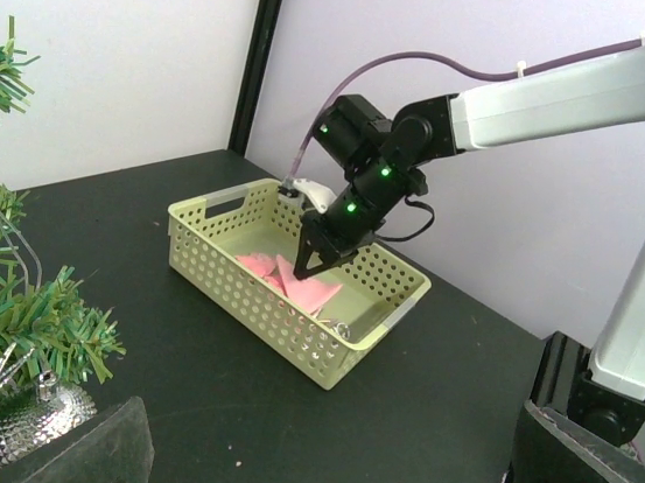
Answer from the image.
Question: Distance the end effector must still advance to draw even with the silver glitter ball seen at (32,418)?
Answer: About 3.3 in

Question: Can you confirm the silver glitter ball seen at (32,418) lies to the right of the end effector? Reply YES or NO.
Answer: NO

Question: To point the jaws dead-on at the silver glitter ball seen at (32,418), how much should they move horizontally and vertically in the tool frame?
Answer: Left by 5.4 in and down by 3.0 in

